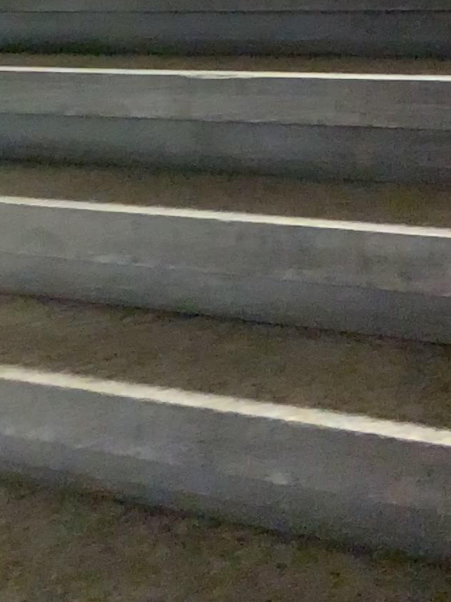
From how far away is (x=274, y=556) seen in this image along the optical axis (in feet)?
4.62

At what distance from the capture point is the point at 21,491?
1546 mm

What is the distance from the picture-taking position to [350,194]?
5.76 ft

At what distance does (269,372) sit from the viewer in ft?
4.97

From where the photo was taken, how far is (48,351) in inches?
63.0

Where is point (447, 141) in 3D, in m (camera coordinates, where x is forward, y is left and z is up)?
(1.79, -0.34, 0.25)

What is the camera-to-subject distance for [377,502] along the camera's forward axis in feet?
4.55

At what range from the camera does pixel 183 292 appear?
1692 millimetres

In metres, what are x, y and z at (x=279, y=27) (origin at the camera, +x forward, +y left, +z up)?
(2.14, -0.11, 0.51)

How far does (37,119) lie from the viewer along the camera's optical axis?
199cm

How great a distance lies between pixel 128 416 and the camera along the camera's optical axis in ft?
4.71

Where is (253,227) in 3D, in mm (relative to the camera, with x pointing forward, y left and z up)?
(1606, -39, 102)
